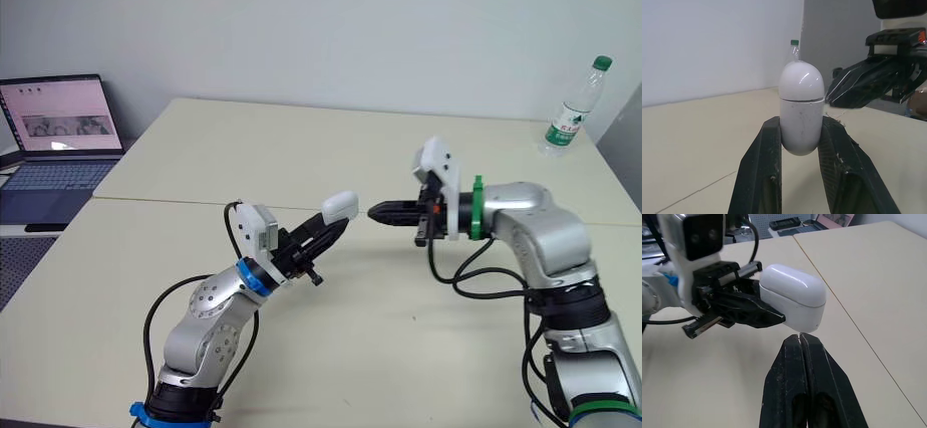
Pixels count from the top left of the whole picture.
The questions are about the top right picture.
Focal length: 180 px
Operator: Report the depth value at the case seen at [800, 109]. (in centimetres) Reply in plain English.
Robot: It's roughly 7.6 cm from the lens.
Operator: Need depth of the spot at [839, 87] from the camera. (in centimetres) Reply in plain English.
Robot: The depth is 11.8 cm.
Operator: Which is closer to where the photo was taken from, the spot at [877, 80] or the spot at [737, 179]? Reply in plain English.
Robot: It's the spot at [737, 179].
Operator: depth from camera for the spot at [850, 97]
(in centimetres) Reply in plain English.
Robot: The depth is 11.8 cm.
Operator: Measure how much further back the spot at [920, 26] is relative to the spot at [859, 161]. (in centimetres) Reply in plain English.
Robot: About 8.4 cm further away.
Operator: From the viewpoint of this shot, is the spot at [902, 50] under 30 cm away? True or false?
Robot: true
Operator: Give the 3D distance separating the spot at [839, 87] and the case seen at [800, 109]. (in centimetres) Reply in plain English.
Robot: I get 5.3 cm.
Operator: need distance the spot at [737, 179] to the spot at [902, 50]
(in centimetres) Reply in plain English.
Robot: They're about 15.8 cm apart.
